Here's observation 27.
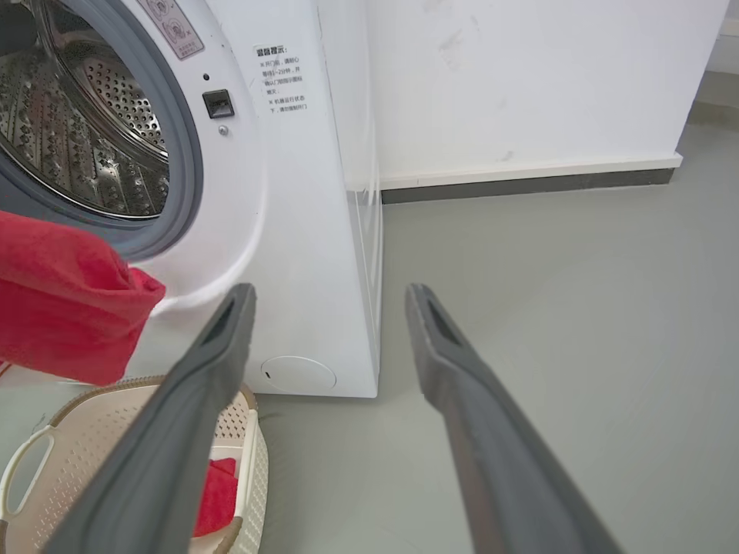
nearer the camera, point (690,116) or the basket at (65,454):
the basket at (65,454)
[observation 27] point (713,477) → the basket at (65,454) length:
33.5 inches
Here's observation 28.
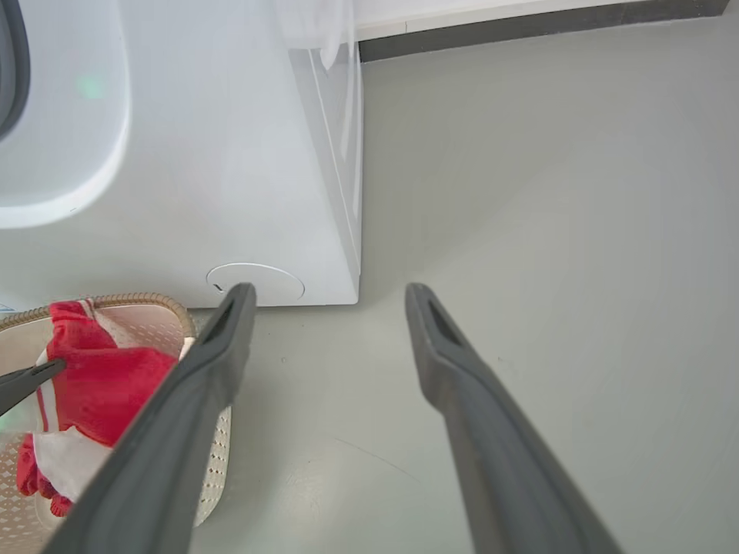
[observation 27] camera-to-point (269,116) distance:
11.6 inches
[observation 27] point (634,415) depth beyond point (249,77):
11.8 inches
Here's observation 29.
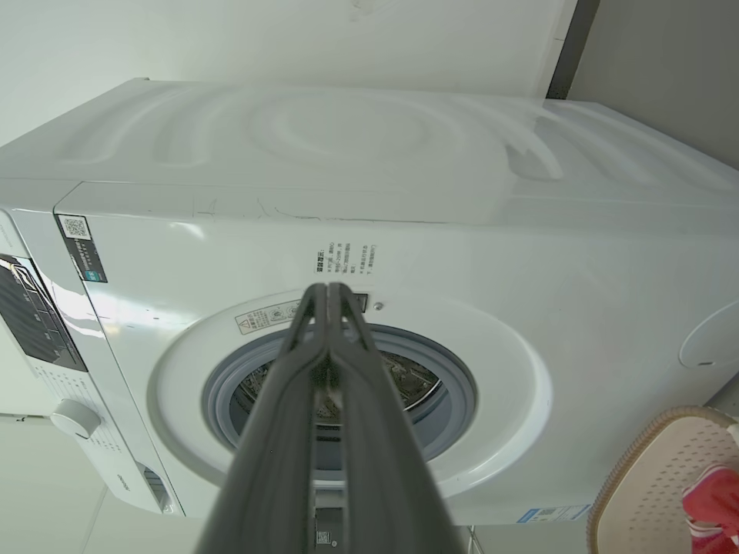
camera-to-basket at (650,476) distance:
19.0 inches
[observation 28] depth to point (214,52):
7.8 inches
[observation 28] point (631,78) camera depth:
26.8 inches
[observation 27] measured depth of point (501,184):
39.2 inches
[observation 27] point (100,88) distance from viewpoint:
26.7 inches
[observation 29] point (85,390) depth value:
15.7 inches
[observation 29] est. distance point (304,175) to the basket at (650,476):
21.1 inches
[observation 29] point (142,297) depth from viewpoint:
12.4 inches
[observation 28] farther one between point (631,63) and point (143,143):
point (631,63)
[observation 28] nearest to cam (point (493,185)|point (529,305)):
point (529,305)
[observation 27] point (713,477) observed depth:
19.9 inches
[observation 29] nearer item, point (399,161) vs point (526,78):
point (399,161)
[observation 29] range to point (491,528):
43.7 inches
